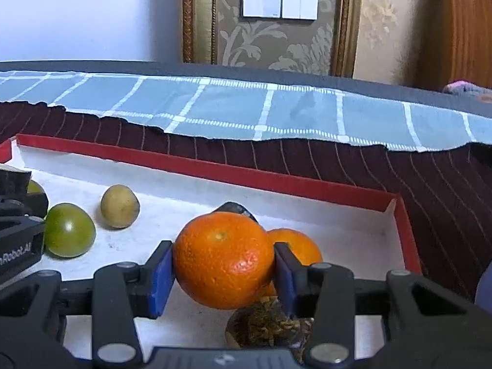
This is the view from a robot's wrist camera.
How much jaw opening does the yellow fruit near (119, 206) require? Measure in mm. 28
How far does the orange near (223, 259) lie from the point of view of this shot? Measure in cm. 12.1
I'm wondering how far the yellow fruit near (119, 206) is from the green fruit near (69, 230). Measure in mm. 38
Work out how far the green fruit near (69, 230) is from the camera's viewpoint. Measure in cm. 20.4
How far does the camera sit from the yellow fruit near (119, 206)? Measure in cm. 22.8
